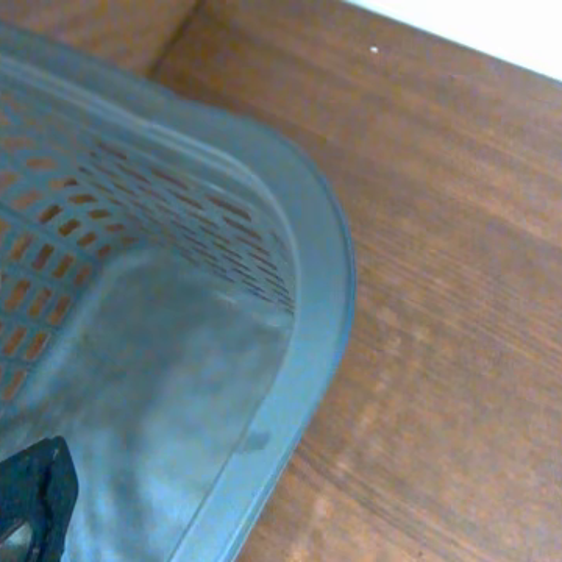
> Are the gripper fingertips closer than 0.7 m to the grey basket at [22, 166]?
yes
